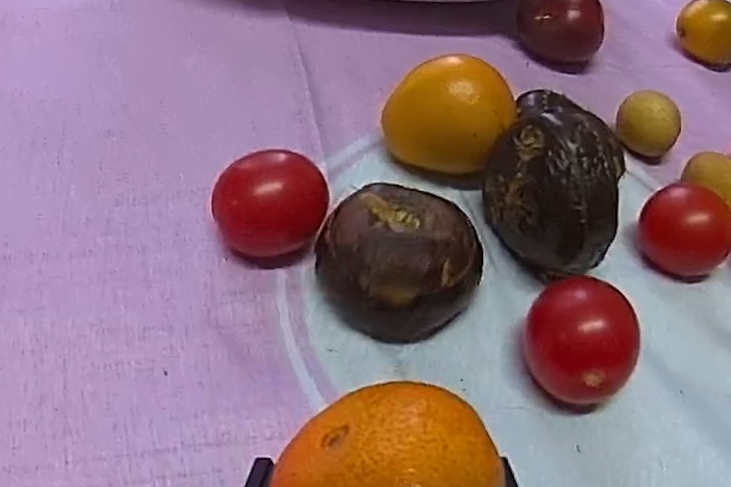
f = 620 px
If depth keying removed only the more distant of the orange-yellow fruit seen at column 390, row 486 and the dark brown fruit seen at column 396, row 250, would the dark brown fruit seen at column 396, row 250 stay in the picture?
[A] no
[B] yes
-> [A]
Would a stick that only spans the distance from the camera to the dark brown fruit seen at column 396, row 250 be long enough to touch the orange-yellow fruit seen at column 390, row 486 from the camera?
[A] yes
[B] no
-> [A]
